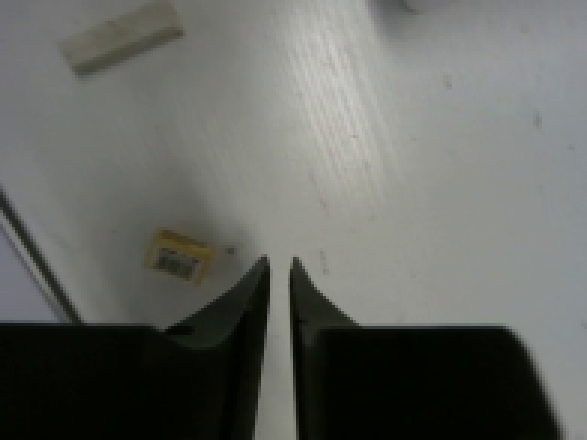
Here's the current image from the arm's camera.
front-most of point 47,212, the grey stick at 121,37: The grey stick at 121,37.
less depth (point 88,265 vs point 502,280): Point 88,265.
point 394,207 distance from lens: 21 centimeters.
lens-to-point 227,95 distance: 19 centimeters.
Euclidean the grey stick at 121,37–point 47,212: 10 centimeters.
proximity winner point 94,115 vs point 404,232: Point 94,115.
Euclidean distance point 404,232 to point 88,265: 18 centimeters.
